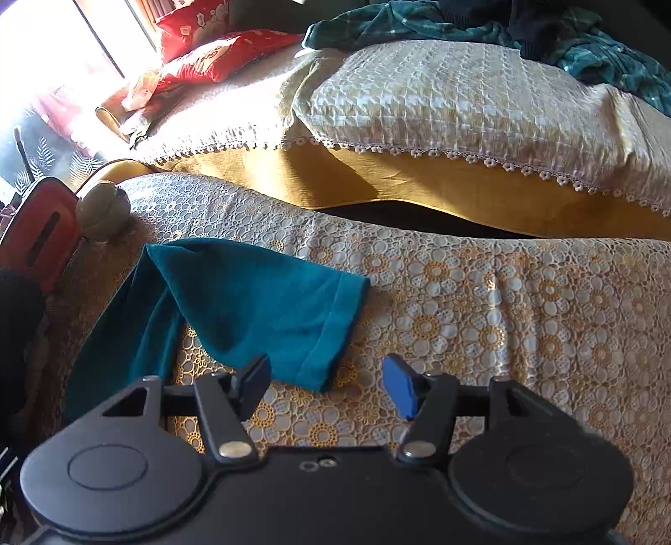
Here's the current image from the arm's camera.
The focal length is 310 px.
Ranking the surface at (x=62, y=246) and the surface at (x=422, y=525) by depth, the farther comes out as the surface at (x=62, y=246).
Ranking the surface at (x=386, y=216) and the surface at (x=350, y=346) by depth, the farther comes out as the surface at (x=386, y=216).
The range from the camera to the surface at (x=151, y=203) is 0.394 meters.
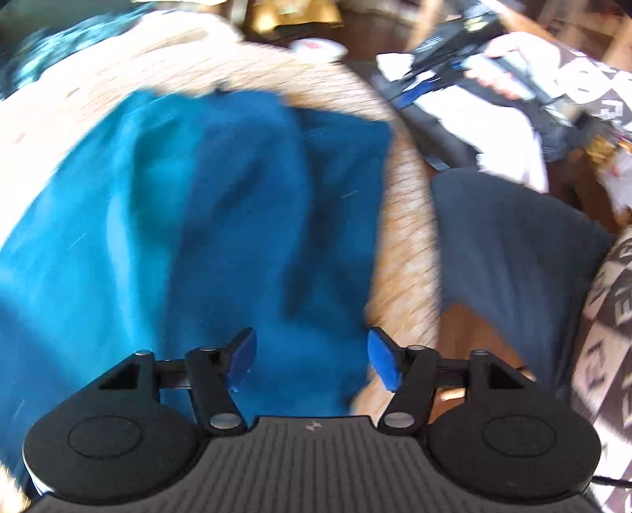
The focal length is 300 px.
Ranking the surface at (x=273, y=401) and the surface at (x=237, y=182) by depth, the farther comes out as the surface at (x=237, y=182).
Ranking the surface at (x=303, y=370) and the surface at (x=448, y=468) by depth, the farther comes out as the surface at (x=303, y=370).
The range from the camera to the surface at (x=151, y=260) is 0.225 meters.
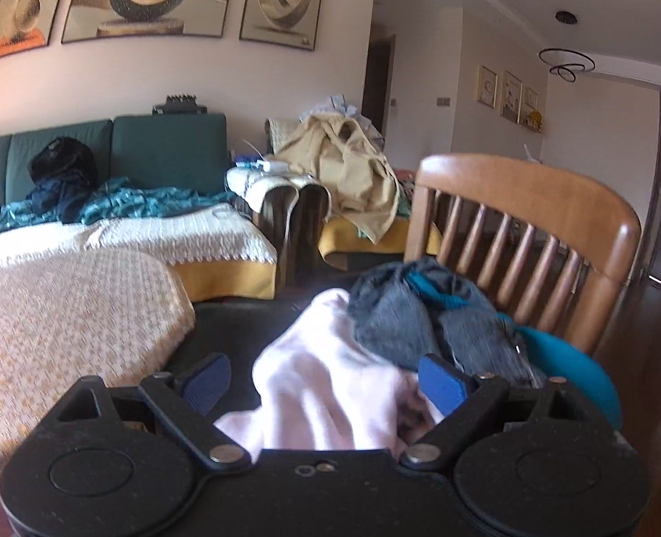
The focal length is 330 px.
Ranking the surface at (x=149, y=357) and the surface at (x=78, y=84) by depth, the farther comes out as the surface at (x=78, y=84).
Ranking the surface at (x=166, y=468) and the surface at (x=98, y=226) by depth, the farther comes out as the surface at (x=98, y=226).
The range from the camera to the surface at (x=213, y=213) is 1.269 meters.
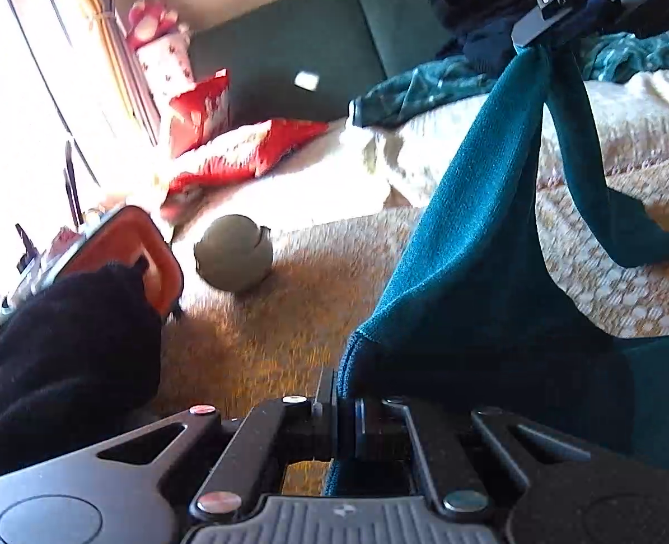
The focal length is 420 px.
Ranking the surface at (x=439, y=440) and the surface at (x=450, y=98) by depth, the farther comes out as the surface at (x=450, y=98).
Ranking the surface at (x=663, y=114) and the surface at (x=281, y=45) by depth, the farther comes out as the surface at (x=281, y=45).
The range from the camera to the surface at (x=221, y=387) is 0.342 meters.
